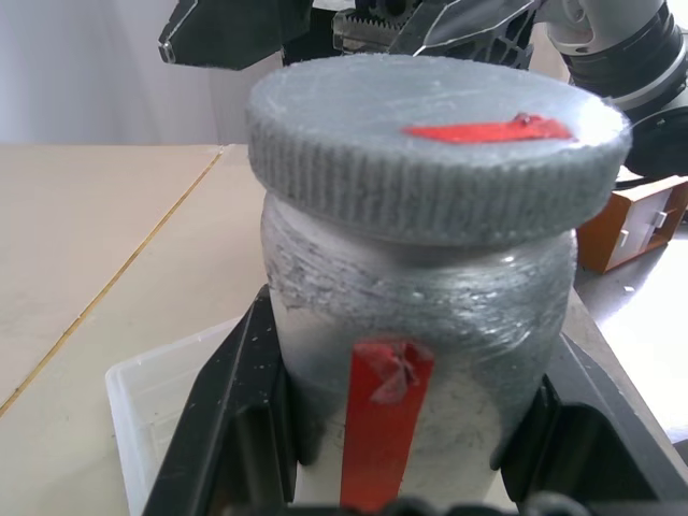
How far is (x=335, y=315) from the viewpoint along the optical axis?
5.5cm

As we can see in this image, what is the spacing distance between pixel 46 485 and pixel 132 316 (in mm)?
136

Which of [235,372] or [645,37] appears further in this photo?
[645,37]

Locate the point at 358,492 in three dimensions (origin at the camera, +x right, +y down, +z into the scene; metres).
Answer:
(0.002, 0.038, 0.069)

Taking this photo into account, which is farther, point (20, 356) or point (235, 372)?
point (20, 356)

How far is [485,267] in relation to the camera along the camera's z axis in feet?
0.17

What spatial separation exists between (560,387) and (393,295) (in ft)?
0.10

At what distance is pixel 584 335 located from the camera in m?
0.27

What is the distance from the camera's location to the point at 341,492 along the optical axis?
0.229 ft

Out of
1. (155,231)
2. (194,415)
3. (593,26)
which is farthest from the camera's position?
(155,231)

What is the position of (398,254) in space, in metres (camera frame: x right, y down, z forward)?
(0.006, -0.001, 0.051)

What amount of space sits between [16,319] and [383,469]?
1.242ft

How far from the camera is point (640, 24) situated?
0.23m

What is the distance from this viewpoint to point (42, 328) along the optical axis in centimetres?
32.2

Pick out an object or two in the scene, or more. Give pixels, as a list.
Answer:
- red label [382,420]

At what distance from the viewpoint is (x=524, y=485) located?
6.8 cm

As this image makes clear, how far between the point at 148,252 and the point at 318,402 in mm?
393

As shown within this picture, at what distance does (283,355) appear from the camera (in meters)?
0.07
